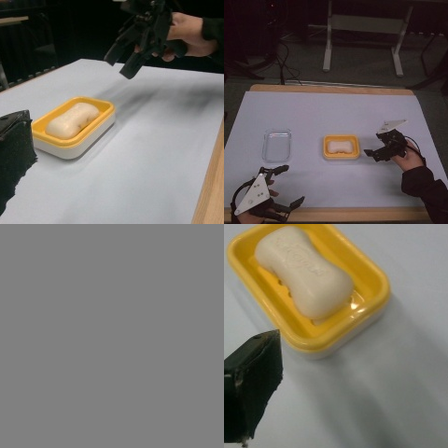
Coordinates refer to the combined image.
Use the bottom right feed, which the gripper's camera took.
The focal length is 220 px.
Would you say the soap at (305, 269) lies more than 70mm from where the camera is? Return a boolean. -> True
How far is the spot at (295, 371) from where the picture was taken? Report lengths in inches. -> Around 7.2in
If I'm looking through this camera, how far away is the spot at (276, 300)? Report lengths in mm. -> Around 190mm
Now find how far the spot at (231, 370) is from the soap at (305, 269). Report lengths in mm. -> Around 120mm
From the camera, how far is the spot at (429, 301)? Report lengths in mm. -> Around 207mm
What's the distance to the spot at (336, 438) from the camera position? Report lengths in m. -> Around 0.164m
